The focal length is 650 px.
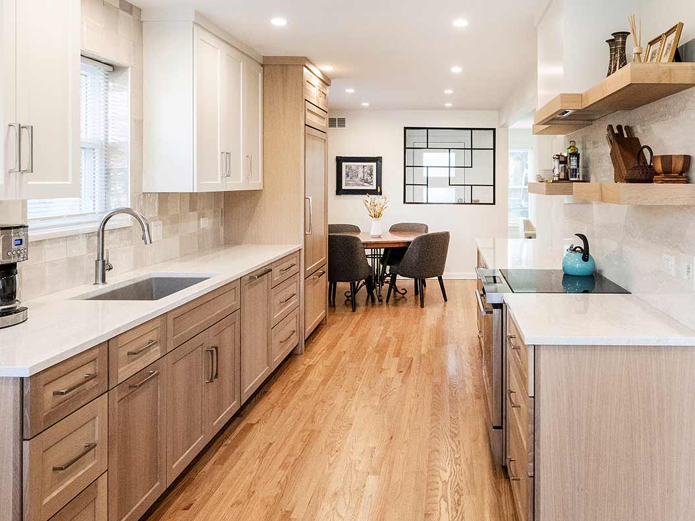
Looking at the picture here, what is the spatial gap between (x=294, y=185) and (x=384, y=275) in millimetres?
3369

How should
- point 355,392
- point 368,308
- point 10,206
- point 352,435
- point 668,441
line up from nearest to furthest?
point 668,441 → point 10,206 → point 352,435 → point 355,392 → point 368,308

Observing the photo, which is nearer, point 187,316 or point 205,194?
point 187,316

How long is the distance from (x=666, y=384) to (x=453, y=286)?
7055 mm

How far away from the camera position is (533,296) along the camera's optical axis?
10.0 ft

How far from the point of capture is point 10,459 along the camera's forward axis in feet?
6.40

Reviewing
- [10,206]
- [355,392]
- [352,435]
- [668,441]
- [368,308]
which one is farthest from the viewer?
[368,308]

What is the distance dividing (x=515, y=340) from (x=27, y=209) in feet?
7.53

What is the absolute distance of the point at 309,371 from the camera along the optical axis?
5.09 metres

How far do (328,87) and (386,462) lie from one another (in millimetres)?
4303

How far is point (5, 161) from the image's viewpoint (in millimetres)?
2441

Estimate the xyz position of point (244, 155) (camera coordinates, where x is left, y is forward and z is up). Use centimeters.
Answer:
(78, 502, 80)

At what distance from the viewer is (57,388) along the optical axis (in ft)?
6.88

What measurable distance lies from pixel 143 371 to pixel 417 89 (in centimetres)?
564

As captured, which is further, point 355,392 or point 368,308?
point 368,308

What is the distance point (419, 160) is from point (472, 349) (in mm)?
4441

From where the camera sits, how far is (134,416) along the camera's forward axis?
2609 mm

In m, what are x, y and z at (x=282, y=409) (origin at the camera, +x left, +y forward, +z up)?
(0.41, 4.24, -0.96)

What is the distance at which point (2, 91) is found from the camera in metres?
2.40

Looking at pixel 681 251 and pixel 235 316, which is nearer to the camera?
pixel 681 251

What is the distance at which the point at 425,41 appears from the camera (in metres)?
4.90

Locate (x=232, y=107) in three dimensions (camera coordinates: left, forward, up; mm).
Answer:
(824, 4800, 1119)

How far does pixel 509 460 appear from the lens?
2996 millimetres
